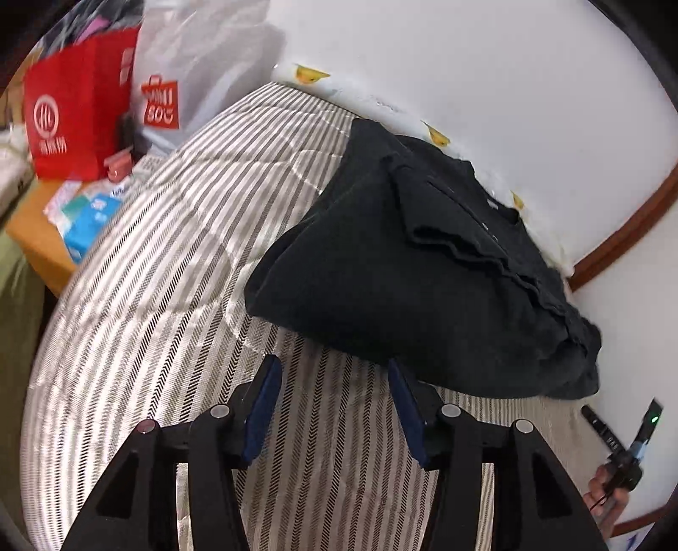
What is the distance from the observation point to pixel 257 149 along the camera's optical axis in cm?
20.5

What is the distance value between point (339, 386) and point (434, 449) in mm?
79

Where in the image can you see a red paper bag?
(76,123)

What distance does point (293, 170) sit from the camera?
210 mm

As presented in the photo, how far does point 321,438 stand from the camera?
11.8 centimetres

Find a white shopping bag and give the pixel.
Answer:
(191, 72)

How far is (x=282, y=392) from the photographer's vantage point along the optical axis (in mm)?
122

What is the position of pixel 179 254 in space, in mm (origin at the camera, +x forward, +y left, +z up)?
(131, 90, 22)

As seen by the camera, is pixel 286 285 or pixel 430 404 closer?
pixel 430 404

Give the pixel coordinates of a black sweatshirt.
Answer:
(424, 271)

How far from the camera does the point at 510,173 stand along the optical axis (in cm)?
41.9

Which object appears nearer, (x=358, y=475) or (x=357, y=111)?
(x=358, y=475)

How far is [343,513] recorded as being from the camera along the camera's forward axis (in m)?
0.10

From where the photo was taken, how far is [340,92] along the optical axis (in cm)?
32.0

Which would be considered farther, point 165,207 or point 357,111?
point 357,111

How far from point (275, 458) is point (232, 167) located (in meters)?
0.20

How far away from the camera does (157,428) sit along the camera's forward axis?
0.06 meters

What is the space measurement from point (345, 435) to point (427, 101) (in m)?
0.50

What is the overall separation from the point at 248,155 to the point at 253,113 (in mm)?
97

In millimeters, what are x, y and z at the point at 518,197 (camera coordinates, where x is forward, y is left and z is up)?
(453, -418, 216)
